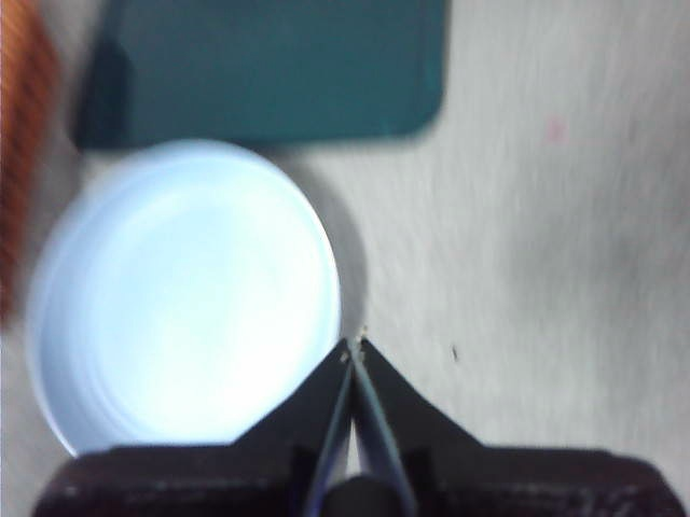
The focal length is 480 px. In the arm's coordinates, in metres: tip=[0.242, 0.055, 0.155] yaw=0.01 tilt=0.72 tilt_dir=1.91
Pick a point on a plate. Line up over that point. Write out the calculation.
Plate: pixel (184, 292)
Where the gripper would land: (428, 392)
Error right in the picture ~ -0.151 m
Error up in the picture ~ 0.061 m
Picture right, in the arm's axes = (cos(yaw), sin(yaw)) = (cos(0.01), sin(0.01)) = (1.000, 0.010)
Picture up, in the arm's axes = (-sin(yaw), cos(yaw)) = (-0.010, 1.000)
Move = error right * picture right + error up * picture up = -0.151 * (1.000, 0.010) + 0.061 * (-0.010, 1.000) = (-0.152, 0.059) m
Target = tip + move = (0.242, 0.055) + (-0.152, 0.059) = (0.090, 0.114) m
Distance to move = sqrt((-0.152)**2 + 0.059**2) = 0.163 m
Lined up already (within 0.02 m)? 0.163 >= 0.02, so no
